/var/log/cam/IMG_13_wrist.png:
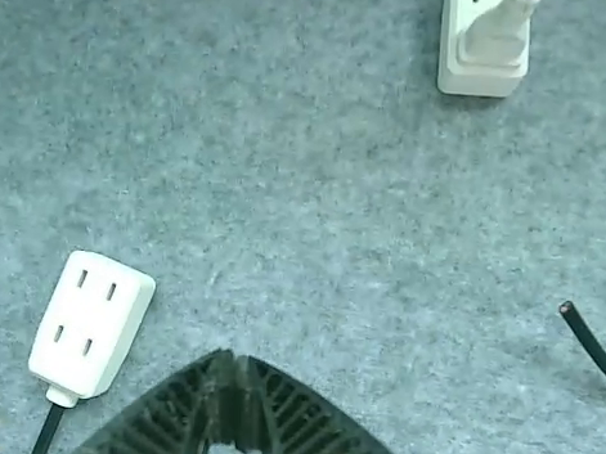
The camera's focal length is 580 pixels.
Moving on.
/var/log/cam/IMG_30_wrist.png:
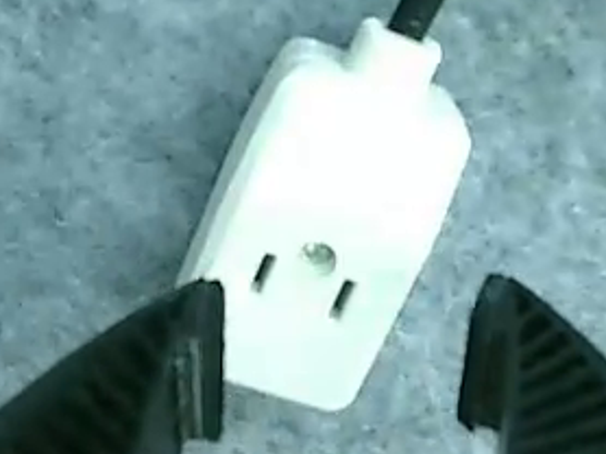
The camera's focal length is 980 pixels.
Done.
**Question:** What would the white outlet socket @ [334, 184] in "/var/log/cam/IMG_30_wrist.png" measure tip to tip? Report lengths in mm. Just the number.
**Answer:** 56

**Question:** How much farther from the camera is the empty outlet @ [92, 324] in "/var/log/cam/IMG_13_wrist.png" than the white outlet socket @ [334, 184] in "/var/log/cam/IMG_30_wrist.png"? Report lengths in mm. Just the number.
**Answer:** 77

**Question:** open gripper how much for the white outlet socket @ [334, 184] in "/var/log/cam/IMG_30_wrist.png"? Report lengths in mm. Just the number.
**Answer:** 31

